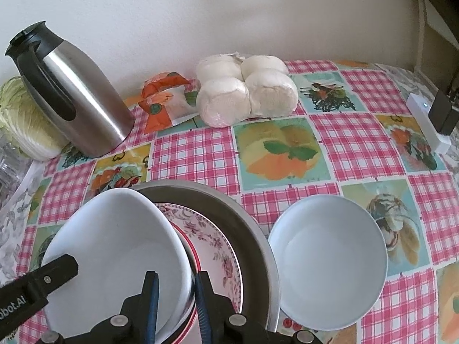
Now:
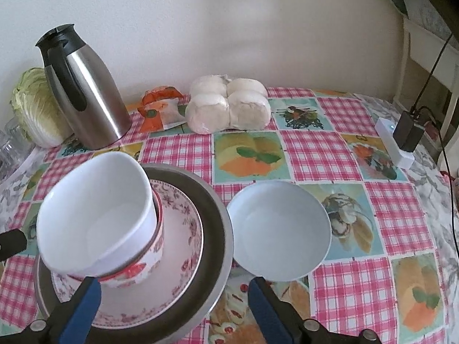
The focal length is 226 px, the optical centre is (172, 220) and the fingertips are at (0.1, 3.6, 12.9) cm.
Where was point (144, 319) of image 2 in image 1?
out of view
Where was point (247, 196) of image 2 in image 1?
[289, 217]
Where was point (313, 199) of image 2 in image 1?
[362, 211]
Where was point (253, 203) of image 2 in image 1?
[297, 225]
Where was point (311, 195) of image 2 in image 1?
[359, 206]
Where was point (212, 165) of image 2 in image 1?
[237, 167]
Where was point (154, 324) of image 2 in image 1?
out of view
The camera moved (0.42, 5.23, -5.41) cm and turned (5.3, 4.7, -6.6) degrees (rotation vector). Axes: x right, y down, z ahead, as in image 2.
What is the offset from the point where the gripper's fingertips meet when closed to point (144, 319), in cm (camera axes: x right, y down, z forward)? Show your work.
In image 1: out of view, so can't triangulate
Depth by eye ≈ 18.2 cm
Right of the camera ≈ -2.4 cm
Down from the camera ≈ 8.6 cm
Offset = (right, down, depth) − fingertips = (-2.4, 8.6, 18.2) − (0.1, 3.6, 12.9) = (-2.5, 5.0, 5.3) cm
Between the fingers? no
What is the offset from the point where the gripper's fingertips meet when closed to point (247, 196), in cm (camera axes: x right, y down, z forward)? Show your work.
In image 1: (289, 217)
Lens distortion: significant, but it mostly cancels in the depth
Without the rotation = (289, 217) rotated by (-5.3, -4.7, 6.6) degrees = (265, 250)
Parallax in y = 250 − 196 = 54 px
Pixels from centre = 250 − 220 = 30 px
Depth = (focal length × move down − pixels from centre × move ahead) / parallax = (226 × 5.23 − 30 × (-5.41)) / 54 = (1181.98 − (-162.3)) / 54 = 1344.28 / 54 = 24.9 cm
Right of the camera ≈ 8.6 cm
Down from the camera ≈ -2.7 cm
Offset = (right, down, depth) − fingertips = (8.6, -2.7, 24.9) − (0.1, 3.6, 12.9) = (8.5, -6.3, 12.0) cm
Between the fingers? no
